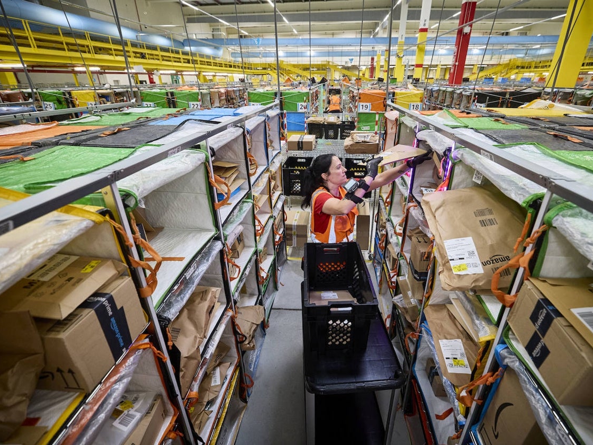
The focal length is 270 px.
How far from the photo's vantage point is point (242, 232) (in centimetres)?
267

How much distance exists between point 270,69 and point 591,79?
17611 mm

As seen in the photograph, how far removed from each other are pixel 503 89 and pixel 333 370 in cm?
1012

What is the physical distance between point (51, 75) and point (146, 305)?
1575 cm

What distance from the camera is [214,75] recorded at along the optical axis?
17.7 metres

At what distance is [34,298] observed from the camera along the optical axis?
0.74 meters

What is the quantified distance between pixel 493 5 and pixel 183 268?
24.8 metres

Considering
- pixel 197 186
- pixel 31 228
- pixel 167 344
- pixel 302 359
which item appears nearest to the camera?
pixel 31 228

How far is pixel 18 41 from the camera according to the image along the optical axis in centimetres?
521

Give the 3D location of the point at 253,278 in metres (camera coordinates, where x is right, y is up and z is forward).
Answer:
(-0.45, -0.58, 2.83)

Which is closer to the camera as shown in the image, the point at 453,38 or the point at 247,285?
the point at 247,285

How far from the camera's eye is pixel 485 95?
7237 mm

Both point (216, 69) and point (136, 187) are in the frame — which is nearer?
point (136, 187)

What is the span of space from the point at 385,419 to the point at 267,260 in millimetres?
1944

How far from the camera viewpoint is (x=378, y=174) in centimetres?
255

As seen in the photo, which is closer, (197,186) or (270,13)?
(197,186)

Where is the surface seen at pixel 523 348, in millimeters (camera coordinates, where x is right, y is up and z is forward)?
(792, -442, 969)

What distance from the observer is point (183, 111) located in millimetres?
2863

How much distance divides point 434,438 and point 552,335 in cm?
140

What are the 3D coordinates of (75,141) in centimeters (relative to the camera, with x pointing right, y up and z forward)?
(-127, 47, 154)

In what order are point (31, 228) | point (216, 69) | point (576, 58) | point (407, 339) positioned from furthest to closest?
1. point (216, 69)
2. point (576, 58)
3. point (407, 339)
4. point (31, 228)

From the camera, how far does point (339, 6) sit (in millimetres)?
19326

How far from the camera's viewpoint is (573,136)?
1636mm
